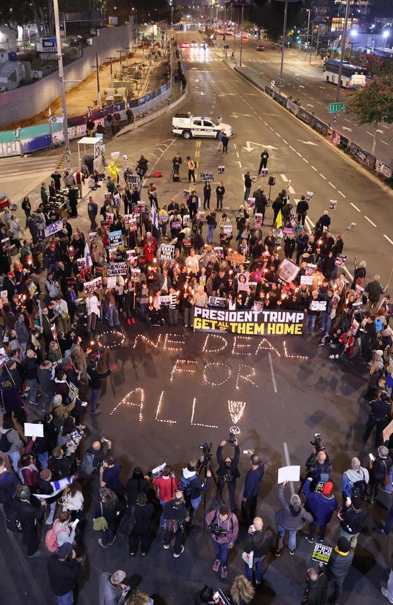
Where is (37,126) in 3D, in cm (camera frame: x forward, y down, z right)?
(3804, -1311, -1188)

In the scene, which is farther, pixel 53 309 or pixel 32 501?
pixel 53 309

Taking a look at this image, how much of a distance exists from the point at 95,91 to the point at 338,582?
63.0 meters

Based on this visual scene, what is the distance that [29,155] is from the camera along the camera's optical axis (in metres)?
36.9

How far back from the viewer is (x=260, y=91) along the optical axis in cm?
6531

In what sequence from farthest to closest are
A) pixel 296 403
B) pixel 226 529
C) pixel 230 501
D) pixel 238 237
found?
pixel 238 237
pixel 296 403
pixel 230 501
pixel 226 529

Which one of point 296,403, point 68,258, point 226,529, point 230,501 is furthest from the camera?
point 68,258

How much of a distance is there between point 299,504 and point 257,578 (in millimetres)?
1470

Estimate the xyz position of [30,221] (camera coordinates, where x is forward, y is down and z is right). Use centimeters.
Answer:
(2070, -327, -674)

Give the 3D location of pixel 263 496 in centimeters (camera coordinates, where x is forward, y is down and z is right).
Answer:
(1060, 407, 141)

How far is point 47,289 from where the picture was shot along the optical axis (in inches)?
611

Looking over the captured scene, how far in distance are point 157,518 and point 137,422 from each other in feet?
9.27

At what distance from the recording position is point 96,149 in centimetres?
3105

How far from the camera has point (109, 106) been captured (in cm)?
4452

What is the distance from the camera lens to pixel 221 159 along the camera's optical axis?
36.8 metres

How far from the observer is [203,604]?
22.8ft

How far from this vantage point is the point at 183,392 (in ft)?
44.4

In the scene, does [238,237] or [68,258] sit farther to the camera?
[238,237]

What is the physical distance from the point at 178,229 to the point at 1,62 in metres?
37.4

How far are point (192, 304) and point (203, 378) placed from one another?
9.16 ft

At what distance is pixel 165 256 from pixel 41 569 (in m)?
10.4

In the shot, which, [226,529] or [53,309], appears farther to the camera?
[53,309]

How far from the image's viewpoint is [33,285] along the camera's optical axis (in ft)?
49.6
